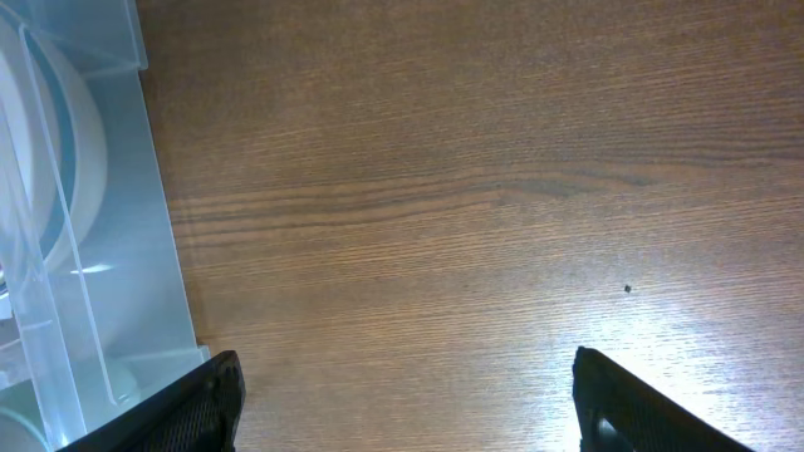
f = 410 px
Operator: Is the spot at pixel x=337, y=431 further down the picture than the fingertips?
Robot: yes
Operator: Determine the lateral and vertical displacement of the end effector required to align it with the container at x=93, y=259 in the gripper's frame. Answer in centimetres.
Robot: 22.8 cm to the left and 7.7 cm down
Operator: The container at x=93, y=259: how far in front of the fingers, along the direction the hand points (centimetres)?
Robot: 18.9 cm
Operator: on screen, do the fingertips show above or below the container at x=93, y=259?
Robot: below
